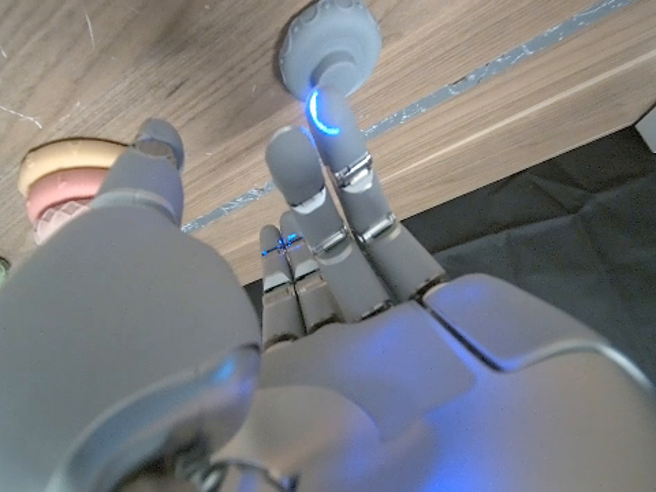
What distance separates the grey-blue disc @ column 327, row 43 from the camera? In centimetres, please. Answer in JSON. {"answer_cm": 16.5}
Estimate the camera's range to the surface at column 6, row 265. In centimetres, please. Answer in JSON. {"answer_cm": 27.7}
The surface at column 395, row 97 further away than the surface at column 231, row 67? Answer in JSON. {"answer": true}
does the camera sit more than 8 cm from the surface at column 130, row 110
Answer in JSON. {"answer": true}
